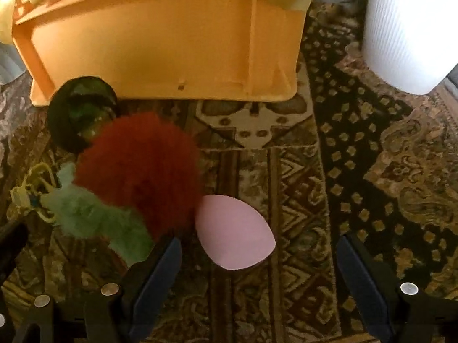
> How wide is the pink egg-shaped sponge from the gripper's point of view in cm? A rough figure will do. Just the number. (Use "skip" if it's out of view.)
4
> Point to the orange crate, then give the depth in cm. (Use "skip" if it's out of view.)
(167,29), 17 cm
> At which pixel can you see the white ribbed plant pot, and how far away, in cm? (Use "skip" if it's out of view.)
(419,17), 18 cm
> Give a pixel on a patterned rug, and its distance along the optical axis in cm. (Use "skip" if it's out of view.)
(381,151), 21 cm
